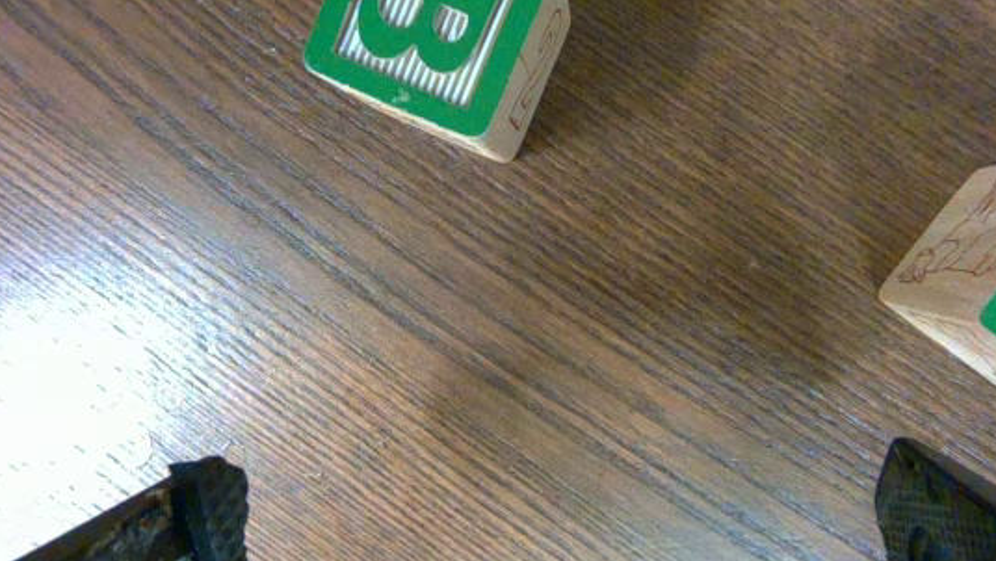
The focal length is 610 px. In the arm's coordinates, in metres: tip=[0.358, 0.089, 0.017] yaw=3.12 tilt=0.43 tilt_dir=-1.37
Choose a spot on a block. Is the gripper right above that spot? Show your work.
Block: at (445, 21)
Where the gripper would land: (552, 440)
Gap right in the image ≈ -0.014 m
Gap up in the image ≈ 0.071 m
Image right, in the arm's axes = (cos(yaw), sin(yaw)) = (cos(3.12), sin(3.12)) = (-1.000, 0.022)
Image up, in the arm's axes = (-sin(yaw), cos(yaw)) = (-0.022, -1.000)
Move = gap right × image right + gap up × image up = -0.014 × (-1.000, 0.022) + 0.071 × (-0.022, -1.000) = (0.012, -0.071) m
New position = tip + move = (0.358, 0.089) + (0.012, -0.071) = (0.370, 0.018) m
Length of the move = √(0.012² + (-0.071)²) = 0.072 m
Lined up (within 0.02 m)? 0.072 ≥ 0.02, so no
